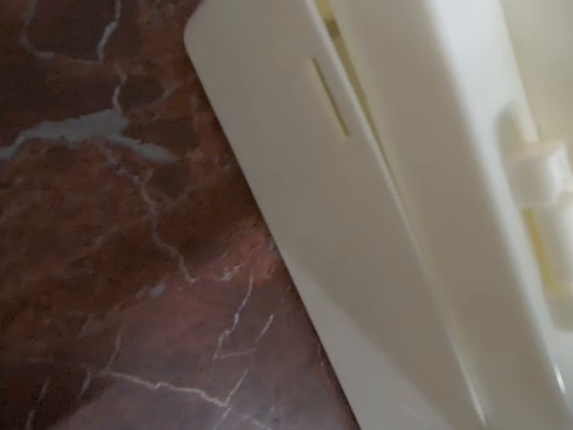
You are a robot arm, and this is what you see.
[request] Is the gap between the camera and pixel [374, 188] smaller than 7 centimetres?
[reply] No.
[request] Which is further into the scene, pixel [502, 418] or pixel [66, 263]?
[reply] Pixel [66, 263].
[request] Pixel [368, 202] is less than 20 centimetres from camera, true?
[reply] Yes.
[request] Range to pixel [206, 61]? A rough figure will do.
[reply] 13 centimetres.
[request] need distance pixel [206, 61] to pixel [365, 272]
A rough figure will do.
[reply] 6 centimetres.
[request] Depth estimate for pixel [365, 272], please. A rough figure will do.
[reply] 11 centimetres.
